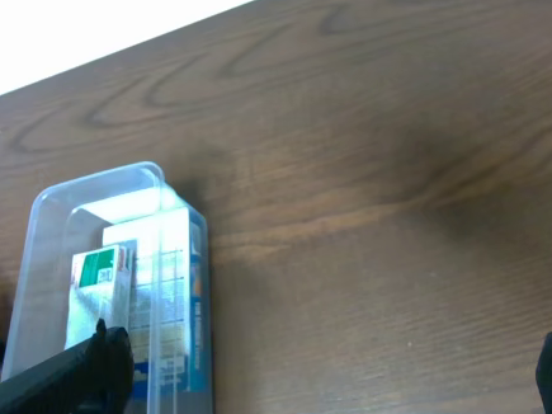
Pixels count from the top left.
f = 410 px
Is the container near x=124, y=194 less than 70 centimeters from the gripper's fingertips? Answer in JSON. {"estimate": true}
